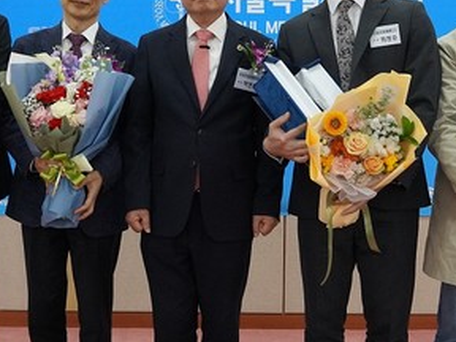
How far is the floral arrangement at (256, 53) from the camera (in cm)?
224.0
